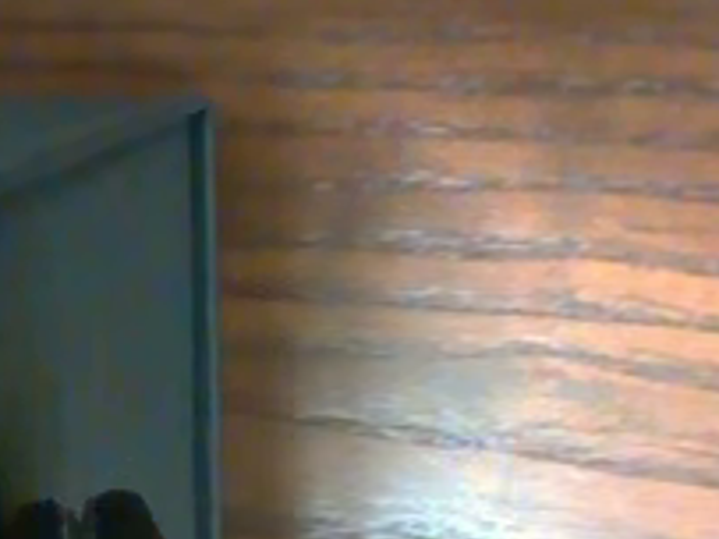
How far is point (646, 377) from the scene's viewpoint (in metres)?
0.142

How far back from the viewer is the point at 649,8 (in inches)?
5.17

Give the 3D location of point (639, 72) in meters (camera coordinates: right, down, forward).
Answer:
(0.029, -0.021, 0.133)

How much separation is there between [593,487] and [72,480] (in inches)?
2.65

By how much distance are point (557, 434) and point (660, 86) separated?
1.62 inches

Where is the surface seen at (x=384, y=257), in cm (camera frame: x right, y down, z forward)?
(0.2, -0.2, 14.2)

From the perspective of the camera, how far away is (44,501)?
0.088m

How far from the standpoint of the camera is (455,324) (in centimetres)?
14.3

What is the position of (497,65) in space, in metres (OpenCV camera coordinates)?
(0.015, -0.023, 0.135)

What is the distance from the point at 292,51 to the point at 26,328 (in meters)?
0.059

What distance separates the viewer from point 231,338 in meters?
0.147

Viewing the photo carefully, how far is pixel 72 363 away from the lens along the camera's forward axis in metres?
0.100

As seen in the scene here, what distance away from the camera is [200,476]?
0.471 ft

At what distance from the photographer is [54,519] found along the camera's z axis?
0.278ft

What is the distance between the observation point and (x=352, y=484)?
0.492 ft

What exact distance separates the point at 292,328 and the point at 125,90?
3.6 cm

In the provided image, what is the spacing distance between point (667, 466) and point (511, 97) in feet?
0.148
